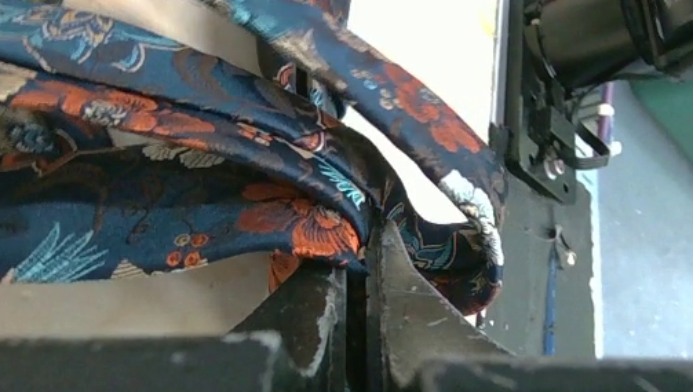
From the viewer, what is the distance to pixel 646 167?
1.617 ft

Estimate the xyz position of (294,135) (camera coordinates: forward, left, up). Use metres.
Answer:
(0.114, 0.010, 0.012)

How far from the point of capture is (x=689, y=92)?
1.593 ft

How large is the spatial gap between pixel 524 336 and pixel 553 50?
0.167m

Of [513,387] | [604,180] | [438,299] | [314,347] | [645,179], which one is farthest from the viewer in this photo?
[645,179]

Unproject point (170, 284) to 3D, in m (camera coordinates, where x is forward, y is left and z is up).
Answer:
(0.173, 0.050, -0.025)

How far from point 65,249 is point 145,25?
9.6cm

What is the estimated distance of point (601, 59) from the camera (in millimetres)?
335

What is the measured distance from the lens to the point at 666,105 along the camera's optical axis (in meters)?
0.510

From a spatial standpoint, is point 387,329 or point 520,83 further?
point 520,83

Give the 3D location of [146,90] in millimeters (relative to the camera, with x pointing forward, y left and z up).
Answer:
(103, 35, 19)

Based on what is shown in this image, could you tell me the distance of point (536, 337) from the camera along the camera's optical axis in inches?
12.23

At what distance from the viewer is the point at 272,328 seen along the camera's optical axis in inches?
3.32

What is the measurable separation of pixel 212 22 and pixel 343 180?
0.108m

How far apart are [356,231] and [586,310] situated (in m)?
0.285

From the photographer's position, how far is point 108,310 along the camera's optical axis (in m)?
0.159

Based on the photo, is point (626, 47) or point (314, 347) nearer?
point (314, 347)

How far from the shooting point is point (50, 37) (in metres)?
0.101

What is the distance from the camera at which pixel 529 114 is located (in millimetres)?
338

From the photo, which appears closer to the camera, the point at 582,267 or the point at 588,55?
the point at 588,55

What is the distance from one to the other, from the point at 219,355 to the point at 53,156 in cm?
9.9

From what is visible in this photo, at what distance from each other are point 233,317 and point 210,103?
97 millimetres

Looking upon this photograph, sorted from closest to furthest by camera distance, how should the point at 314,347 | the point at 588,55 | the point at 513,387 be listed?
1. the point at 513,387
2. the point at 314,347
3. the point at 588,55
